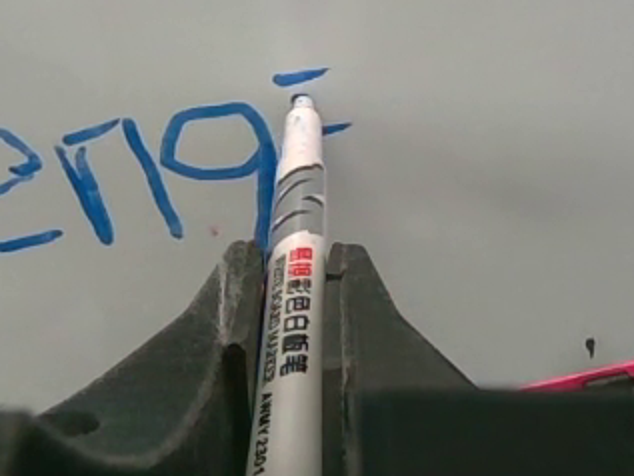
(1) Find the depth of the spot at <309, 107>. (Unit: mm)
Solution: around 190 mm
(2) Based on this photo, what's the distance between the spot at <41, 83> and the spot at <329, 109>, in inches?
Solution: around 2.5 in
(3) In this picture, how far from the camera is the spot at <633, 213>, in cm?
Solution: around 22.0 cm
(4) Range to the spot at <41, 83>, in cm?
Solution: around 18.8 cm
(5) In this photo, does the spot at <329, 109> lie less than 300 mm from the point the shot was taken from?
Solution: yes
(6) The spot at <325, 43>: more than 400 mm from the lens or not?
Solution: no
